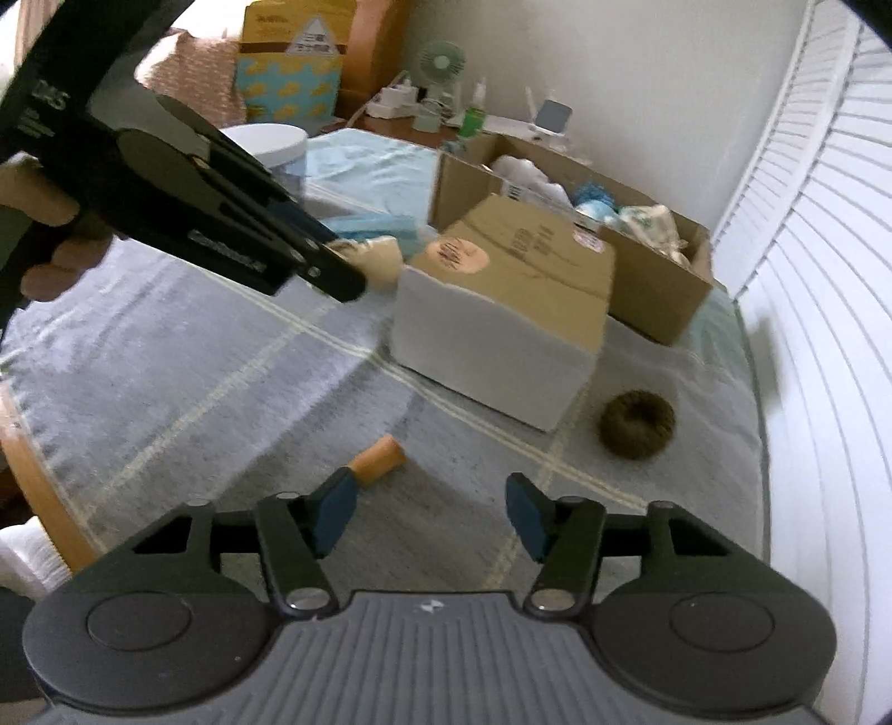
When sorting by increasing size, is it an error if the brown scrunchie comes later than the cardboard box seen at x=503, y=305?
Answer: yes
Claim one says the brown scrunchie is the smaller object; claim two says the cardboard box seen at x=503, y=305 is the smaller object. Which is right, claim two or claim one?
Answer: claim one
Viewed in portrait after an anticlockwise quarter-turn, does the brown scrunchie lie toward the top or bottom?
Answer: top
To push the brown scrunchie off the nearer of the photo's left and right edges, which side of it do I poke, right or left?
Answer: left
